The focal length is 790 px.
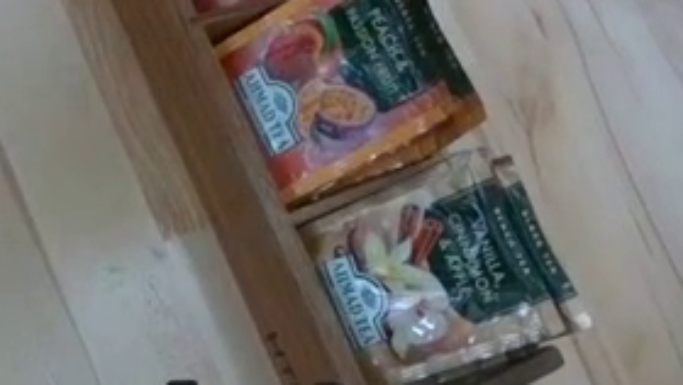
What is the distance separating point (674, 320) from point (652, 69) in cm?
12.8

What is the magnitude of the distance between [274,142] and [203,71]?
0.116 feet

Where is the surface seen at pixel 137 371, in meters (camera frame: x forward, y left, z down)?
(0.278, 0.074, 0.065)

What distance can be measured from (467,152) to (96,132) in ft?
0.45

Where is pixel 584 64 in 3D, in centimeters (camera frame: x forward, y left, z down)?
(42.2, -11.4, -6.0)

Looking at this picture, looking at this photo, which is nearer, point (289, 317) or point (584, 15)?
point (289, 317)

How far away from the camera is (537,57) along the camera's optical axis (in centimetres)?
41.0

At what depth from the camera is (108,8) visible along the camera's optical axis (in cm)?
31.8

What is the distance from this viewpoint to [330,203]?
0.927 ft

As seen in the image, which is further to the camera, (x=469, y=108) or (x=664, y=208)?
(x=664, y=208)

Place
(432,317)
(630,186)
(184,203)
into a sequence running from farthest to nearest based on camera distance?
(630,186)
(184,203)
(432,317)

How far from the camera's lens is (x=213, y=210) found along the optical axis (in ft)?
0.99

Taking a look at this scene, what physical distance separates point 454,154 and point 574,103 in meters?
0.15

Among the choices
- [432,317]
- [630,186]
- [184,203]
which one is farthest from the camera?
[630,186]

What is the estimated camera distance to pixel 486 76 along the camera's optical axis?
0.39 metres

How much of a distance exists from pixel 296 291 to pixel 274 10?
4.02 inches

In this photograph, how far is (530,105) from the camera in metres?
0.40

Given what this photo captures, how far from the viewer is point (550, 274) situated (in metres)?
0.28

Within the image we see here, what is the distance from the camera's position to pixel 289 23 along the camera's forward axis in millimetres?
292

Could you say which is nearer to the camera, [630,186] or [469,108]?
[469,108]

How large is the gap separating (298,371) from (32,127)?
0.444 ft

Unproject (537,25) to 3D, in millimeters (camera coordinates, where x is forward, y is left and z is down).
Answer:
(417, -91, -79)

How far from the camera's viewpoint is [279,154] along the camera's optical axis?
0.28m
